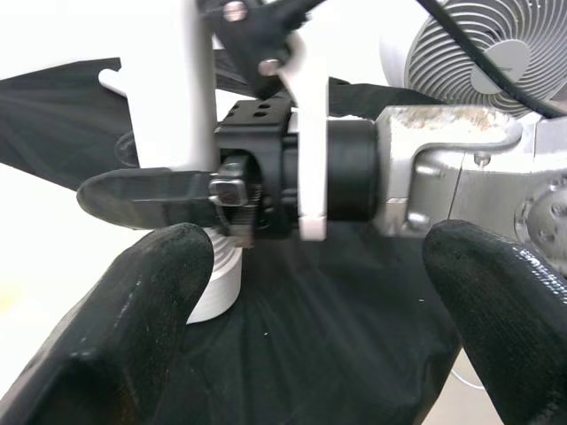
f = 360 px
the surface at <188, 289>-to-surface at <380, 226> depth gap (millimetres) ... 58
the surface at <376, 216> depth (from camera) (millimetres) ... 141
more remote of the surface at <449, 65> and the surface at <429, 253> ... surface at <449, 65>
distance the surface at <376, 216> to the surface at <151, 34> (millimetres) ... 101
